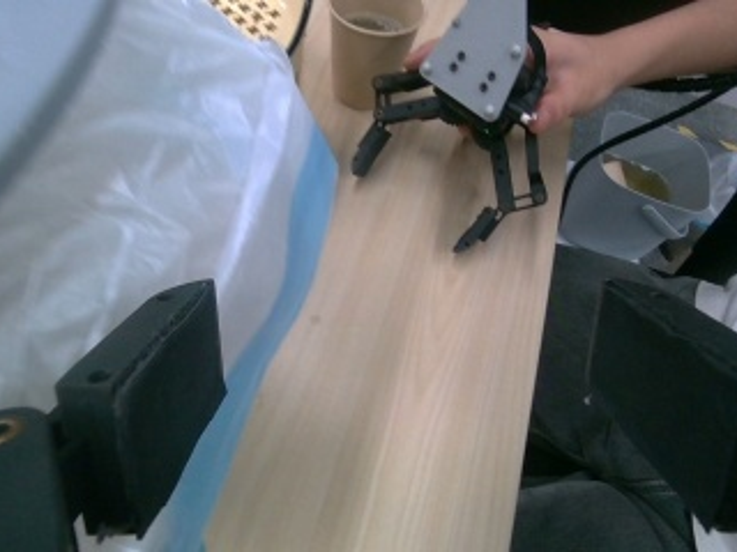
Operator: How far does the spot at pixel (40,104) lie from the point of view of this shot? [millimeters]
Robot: 80 mm.
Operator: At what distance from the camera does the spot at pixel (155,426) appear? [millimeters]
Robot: 70 mm.
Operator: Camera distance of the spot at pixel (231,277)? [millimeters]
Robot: 113 mm.
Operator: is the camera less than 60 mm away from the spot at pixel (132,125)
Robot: No.
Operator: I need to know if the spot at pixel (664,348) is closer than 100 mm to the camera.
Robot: Yes.
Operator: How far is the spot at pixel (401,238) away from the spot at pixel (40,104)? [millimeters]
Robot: 302 mm.
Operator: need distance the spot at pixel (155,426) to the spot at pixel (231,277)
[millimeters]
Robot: 48 mm.
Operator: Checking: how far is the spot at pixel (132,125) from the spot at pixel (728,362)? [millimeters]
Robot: 109 mm.
